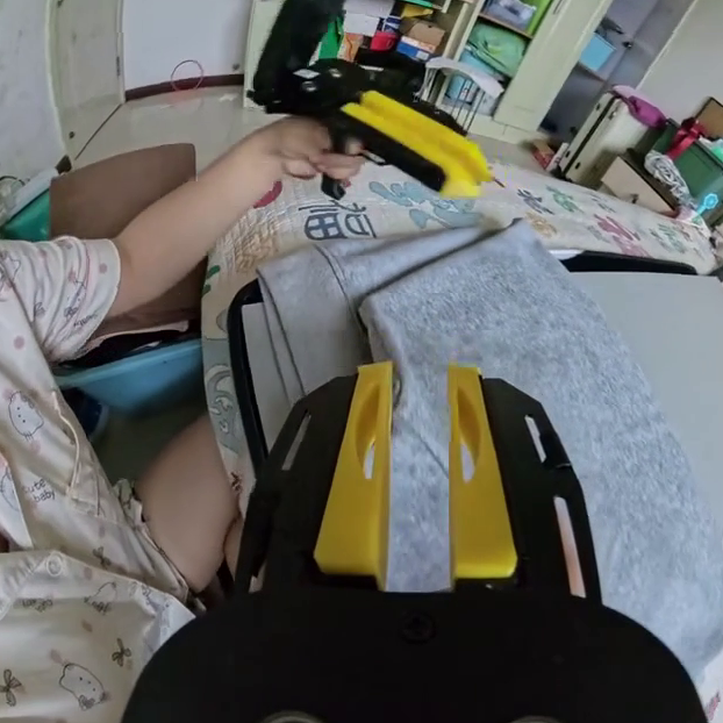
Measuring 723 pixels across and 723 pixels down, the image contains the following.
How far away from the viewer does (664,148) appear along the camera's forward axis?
5.425ft

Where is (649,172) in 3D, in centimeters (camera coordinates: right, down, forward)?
(225.6, -161.7, 170.5)

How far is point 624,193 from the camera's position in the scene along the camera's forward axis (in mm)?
1876

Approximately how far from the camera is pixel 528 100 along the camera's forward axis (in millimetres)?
2624

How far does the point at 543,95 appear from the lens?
254.8 centimetres

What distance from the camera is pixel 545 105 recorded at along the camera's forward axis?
8.713 feet

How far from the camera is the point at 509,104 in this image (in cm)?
268.6

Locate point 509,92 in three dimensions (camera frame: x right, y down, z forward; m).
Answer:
(1.428, -2.926, 2.551)

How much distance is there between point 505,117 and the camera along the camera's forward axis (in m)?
2.840

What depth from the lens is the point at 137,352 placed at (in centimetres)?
65.5

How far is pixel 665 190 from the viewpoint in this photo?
160.2 centimetres

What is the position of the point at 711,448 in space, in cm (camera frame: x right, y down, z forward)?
(70.5, 17.6, 39.1)
